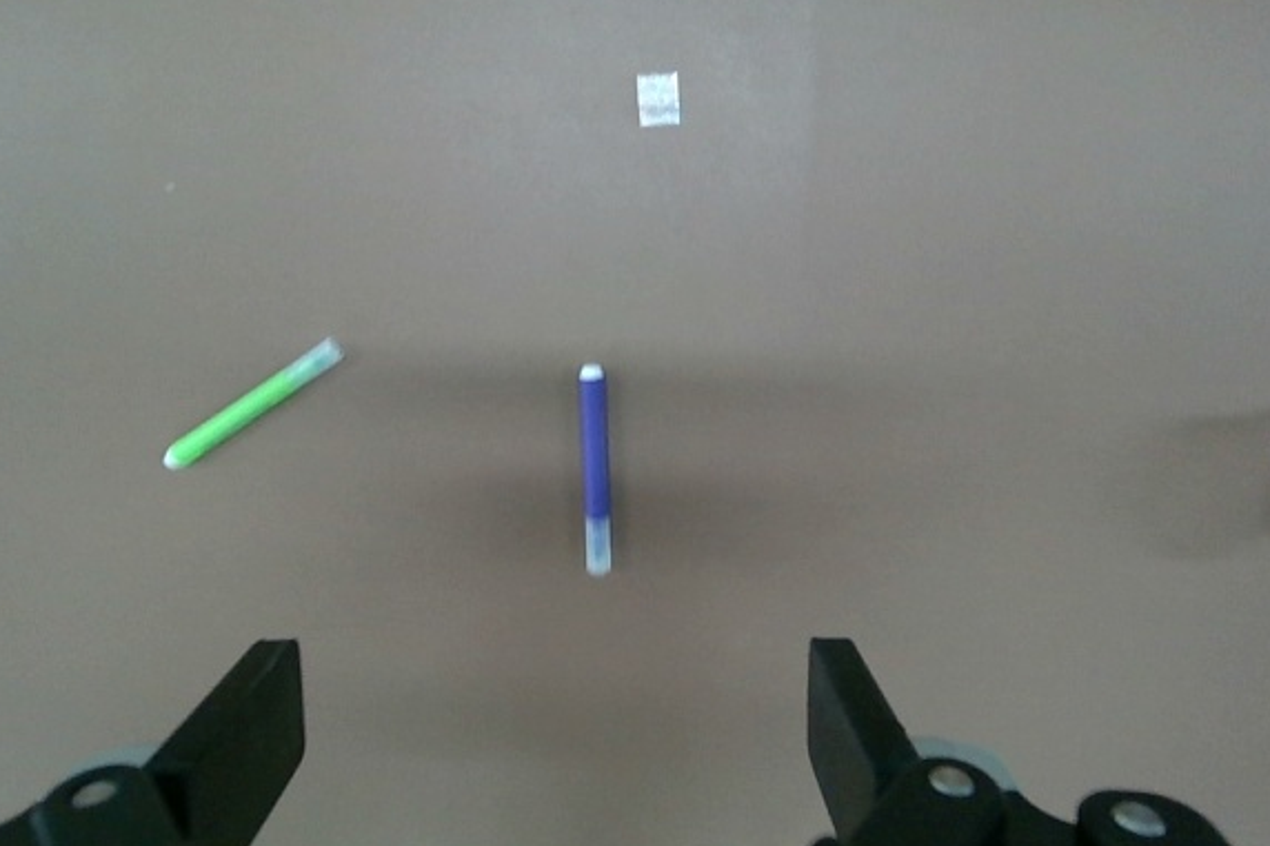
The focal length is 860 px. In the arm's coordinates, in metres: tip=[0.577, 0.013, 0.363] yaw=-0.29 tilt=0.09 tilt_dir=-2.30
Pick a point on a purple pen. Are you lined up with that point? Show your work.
Purple pen: pixel (591, 378)
Spot straight below the gripper: (617, 333)
Error right in the picture: about -0.016 m
Error up in the picture: about -0.027 m
Picture right, in the arm's axes = (cos(yaw), sin(yaw)) = (cos(-0.29), sin(-0.29)) = (0.958, -0.286)
Picture up, in the arm's axes = (-sin(yaw), cos(yaw)) = (0.286, 0.958)
Move = error right * picture right + error up * picture up = -0.016 * (0.958, -0.286) + (-0.027) * (0.286, 0.958) = (-0.023, -0.021) m
Target = tip + move = (0.577, 0.013) + (-0.023, -0.021) = (0.554, -0.008) m
Distance to move = sqrt((-0.023)^2 + (-0.021)^2) = 0.031 m
Lined up (within 0.02 m)? 0.031 >= 0.02, so no
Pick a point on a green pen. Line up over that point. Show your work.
Green pen: pixel (325, 356)
Spot straight below the gripper: (617, 333)
Error right in the picture: about -0.182 m
Error up in the picture: about -0.012 m
Picture right, in the arm's axes = (cos(yaw), sin(yaw)) = (cos(-0.29), sin(-0.29)) = (0.958, -0.286)
Picture up, in the arm's axes = (-sin(yaw), cos(yaw)) = (0.286, 0.958)
Move = error right * picture right + error up * picture up = -0.182 * (0.958, -0.286) + (-0.012) * (0.286, 0.958) = (-0.178, 0.041) m
Target = tip + move = (0.577, 0.013) + (-0.178, 0.041) = (0.399, 0.054) m
Distance to move = sqrt((-0.178)^2 + 0.041^2) = 0.183 m
Lined up already (within 0.02 m)? 0.183 >= 0.02, so no
